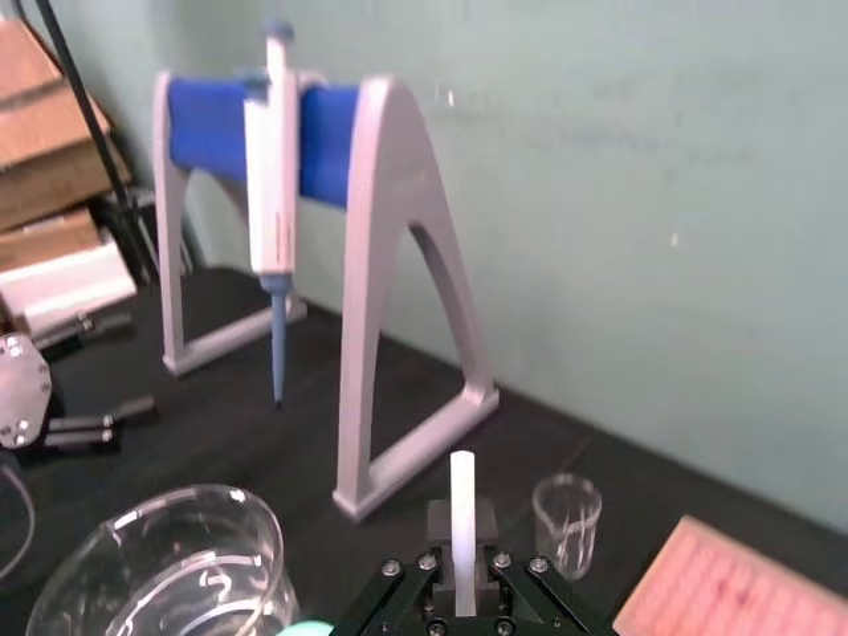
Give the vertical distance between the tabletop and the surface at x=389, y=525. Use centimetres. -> About 0.0 cm.
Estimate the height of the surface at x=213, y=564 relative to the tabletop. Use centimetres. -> About 8.3 cm.
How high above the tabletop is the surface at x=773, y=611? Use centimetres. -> About 5.3 cm.
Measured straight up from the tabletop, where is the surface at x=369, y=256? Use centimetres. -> About 18.4 cm.
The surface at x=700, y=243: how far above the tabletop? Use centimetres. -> About 5.9 cm.
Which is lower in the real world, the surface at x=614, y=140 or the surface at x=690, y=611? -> The surface at x=690, y=611.
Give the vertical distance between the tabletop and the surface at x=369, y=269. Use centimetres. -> About 17.6 cm.
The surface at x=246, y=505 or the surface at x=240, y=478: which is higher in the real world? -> The surface at x=246, y=505.
